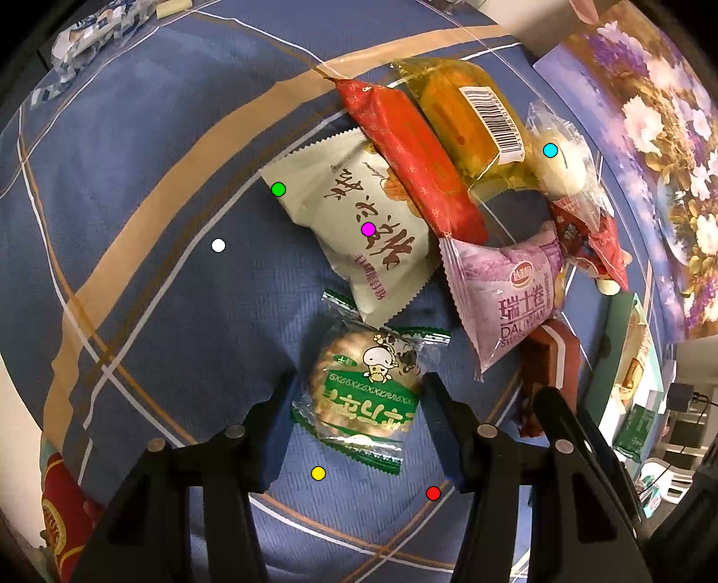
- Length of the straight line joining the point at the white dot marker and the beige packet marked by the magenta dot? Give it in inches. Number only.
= 2.7
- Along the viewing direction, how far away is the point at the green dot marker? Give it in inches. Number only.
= 4.3
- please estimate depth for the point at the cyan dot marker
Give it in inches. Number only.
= 4.5
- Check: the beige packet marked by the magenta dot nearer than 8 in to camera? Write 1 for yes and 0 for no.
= 1
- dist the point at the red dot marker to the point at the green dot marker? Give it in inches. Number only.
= 7.3
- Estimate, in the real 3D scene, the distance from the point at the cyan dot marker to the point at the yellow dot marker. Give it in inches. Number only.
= 8.7
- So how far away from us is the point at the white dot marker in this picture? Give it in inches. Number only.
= 4.5
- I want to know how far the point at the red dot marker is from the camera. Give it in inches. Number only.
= 5.4
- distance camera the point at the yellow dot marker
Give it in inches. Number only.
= 4.7
